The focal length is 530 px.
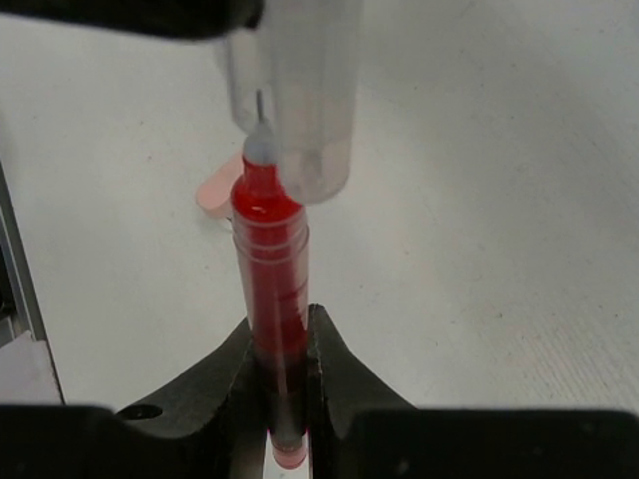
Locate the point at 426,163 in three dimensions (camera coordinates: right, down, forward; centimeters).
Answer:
(6.7, -4.8, 33.6)

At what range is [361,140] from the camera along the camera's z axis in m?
0.355

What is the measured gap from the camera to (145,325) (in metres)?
0.371

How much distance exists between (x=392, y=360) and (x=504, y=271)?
0.082 metres

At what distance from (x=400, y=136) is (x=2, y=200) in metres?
0.350

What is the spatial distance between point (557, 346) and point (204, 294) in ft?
0.735

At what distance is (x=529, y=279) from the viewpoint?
29.7 cm

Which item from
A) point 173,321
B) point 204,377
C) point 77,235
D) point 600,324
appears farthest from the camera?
point 77,235

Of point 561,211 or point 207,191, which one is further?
point 207,191

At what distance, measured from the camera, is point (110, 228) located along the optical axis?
1.330ft

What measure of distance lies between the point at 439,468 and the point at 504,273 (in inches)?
11.33

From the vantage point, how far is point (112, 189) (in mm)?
415

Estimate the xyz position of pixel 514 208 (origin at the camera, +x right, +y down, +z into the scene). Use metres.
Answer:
(0.115, -0.018, 0.310)

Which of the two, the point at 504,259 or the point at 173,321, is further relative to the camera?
the point at 173,321

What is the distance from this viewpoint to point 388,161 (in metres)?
0.345

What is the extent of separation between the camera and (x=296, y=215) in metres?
0.069

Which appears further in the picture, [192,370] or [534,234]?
[534,234]

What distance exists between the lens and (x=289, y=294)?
0.269 feet

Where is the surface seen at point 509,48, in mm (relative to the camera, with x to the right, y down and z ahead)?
(121, -121, 339)

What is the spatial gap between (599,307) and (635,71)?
0.141 metres

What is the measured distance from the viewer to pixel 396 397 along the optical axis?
8.4 centimetres

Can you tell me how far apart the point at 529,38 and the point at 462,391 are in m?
0.223

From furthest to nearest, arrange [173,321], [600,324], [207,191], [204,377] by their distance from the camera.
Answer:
[173,321]
[207,191]
[600,324]
[204,377]
